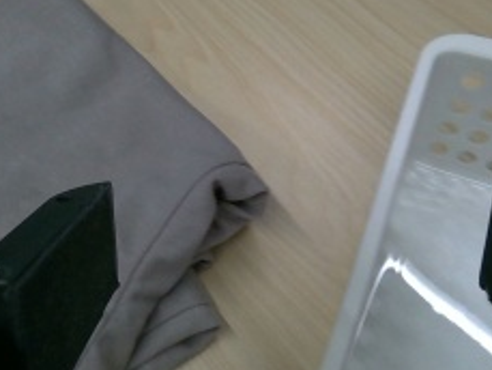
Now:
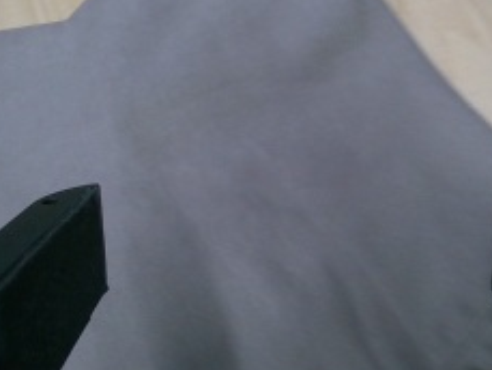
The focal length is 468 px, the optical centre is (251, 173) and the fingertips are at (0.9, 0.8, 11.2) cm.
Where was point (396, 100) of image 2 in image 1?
[137, 109]
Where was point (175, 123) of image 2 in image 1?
out of view
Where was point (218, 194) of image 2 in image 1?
out of view
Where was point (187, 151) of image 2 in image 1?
out of view
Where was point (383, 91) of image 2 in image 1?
[128, 105]
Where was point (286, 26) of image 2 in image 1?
[53, 74]
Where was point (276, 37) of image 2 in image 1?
[45, 82]
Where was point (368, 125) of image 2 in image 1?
[116, 130]
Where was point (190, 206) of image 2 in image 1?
out of view
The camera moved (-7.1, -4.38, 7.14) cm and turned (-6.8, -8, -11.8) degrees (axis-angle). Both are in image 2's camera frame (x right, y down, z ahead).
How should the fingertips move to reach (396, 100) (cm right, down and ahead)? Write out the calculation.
In image 1: (137, 109)
Lens distortion: small
With the camera's turn undone = (137, 109) rotated by (6.8, 8, 11.8) degrees = (223, 38)
Parallax in x = 223 − 396 = -173 px
Pixels from centre = 223 − 251 = -28 px
Depth = (focal length × move right − pixels from centre × move ahead) / parallax = (468 × (-7.1) − (-28) × 7.14) / (-173) = (-3322.8 − (-199.92)) / (-173) = -3122.88 / (-173) = 18.1 cm
Right of the camera = (x − centre x) × depth / focal length = (396 − 251) × 18.1 / 468 = 5.6 cm
Down from the camera = (y − centre y) × depth / focal length = (100 − 173) × 18.1 / 468 = -2.8 cm
From the fingertips = (right, down, depth) − fingertips = (5.6, -2.8, 18.1) − (0.9, 0.8, 11.2) = (4.7, -3.6, 6.9) cm
Would the fingertips close on that exact spot? no
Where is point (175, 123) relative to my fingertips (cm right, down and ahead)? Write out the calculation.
In image 1: out of view, so can't triangulate
Depth ≈ 16.1 cm
Right of the camera = (x − centre x) × depth / focal length = (175 − 251) × 16.1 / 468 = -2.6 cm
Down from the camera = (y − centre y) × depth / focal length = (123 − 173) × 16.1 / 468 = -1.7 cm
From the fingertips = (right, down, depth) − fingertips = (-2.6, -1.7, 16.1) − (0.9, 0.8, 11.2) = (-3.5, -2.5, 4.9) cm
Would the fingertips close on that exact spot? no
